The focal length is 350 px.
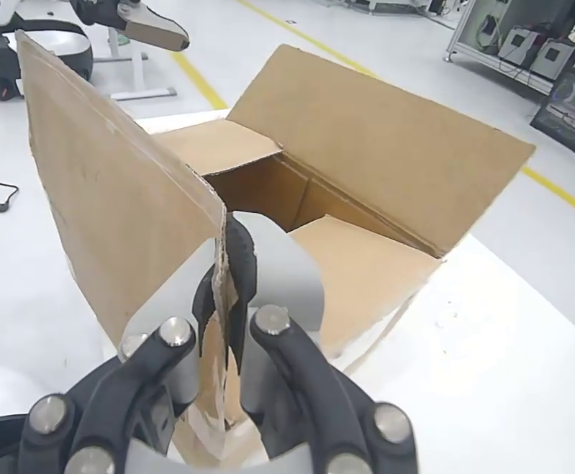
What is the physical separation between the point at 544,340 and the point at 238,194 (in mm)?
442

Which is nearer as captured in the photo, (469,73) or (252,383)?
(252,383)

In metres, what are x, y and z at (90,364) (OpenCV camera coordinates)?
(-0.565, 0.368, 0.899)

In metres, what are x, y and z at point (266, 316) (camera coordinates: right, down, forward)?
(-0.006, 0.020, 0.086)

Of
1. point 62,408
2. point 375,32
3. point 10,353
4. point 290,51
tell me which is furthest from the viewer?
point 375,32

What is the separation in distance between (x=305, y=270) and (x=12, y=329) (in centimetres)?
117.9

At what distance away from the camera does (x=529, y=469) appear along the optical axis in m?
0.36

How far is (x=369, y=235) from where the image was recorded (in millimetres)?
332

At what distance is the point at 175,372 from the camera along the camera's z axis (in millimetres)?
76

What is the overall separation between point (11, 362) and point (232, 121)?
37.21 inches

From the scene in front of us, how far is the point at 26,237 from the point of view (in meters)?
1.14

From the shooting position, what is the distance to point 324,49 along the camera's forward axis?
3.30 m

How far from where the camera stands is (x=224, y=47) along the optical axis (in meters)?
2.93

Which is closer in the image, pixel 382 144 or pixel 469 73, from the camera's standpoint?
pixel 382 144

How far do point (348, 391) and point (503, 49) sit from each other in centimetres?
392.6

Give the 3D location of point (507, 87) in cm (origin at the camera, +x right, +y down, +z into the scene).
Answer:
(189.1, -129.1, 321.5)

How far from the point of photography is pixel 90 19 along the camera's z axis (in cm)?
22.5

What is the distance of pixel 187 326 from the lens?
82 millimetres

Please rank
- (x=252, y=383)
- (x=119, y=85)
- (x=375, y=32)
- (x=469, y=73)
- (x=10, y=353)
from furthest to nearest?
(x=375, y=32) → (x=469, y=73) → (x=119, y=85) → (x=10, y=353) → (x=252, y=383)

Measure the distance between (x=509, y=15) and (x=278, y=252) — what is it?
402.0 cm

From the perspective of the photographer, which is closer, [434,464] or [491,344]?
[434,464]

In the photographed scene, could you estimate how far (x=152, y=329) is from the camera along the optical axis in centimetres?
8.3

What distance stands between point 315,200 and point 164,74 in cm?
245.8
